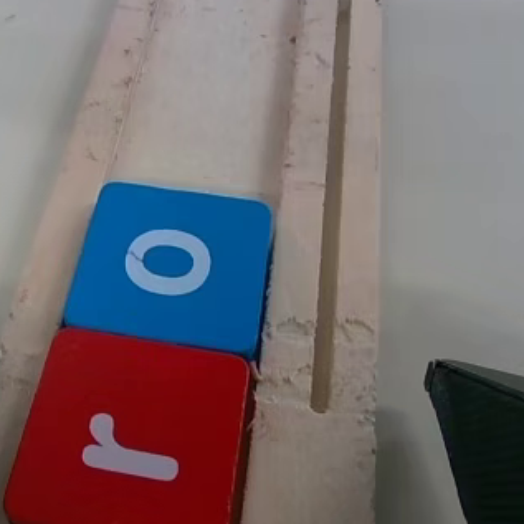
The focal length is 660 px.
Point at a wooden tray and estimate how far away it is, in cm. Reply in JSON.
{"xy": [235, 83], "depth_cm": 14.1}
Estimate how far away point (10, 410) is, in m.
0.099
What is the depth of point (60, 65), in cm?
16.2
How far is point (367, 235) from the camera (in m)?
0.117
